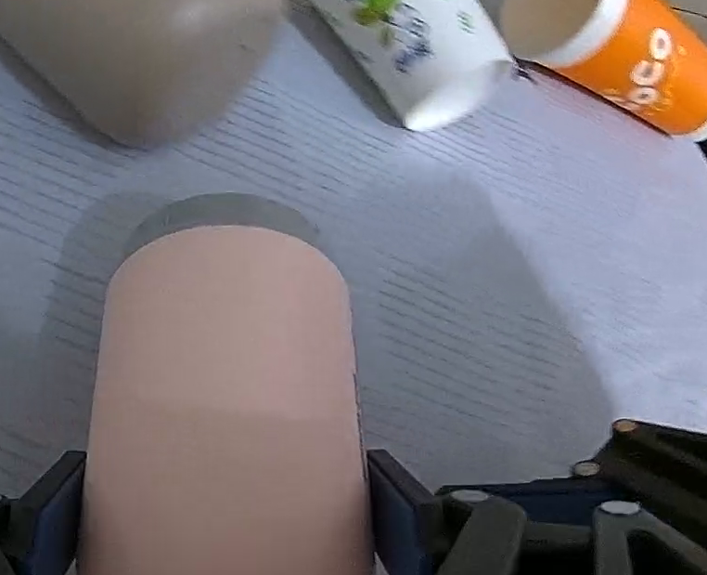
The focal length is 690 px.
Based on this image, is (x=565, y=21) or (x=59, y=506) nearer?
(x=59, y=506)

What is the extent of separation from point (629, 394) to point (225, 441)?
20.9 cm

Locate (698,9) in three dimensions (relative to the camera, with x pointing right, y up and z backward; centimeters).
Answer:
(57.6, 43.8, -95.7)

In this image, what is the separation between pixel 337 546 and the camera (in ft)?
0.383

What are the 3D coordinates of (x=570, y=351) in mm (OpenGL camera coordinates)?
(88, -25, -268)

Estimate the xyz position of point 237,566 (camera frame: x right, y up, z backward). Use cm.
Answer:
(-1.8, -4.6, -10.6)

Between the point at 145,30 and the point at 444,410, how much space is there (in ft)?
0.494

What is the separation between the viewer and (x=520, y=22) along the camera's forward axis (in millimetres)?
353

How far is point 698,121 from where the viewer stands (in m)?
0.370

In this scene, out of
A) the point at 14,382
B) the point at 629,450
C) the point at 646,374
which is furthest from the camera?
the point at 646,374

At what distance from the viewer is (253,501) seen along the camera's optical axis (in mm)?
113

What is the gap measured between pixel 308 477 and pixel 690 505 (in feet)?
0.374

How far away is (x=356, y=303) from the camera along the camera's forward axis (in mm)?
233

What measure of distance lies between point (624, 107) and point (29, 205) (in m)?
0.322

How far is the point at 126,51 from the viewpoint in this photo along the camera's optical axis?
0.176 meters

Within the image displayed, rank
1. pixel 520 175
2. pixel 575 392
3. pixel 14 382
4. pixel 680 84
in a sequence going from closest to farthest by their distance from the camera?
pixel 14 382 < pixel 575 392 < pixel 520 175 < pixel 680 84

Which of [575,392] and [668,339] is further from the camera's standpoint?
[668,339]

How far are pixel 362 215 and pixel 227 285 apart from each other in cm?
12.0

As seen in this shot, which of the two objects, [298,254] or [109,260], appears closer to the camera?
[298,254]

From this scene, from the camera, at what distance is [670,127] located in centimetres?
38.2

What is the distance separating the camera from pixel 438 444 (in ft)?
0.723

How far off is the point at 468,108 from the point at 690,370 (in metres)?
0.160

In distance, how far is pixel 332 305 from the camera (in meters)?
0.151
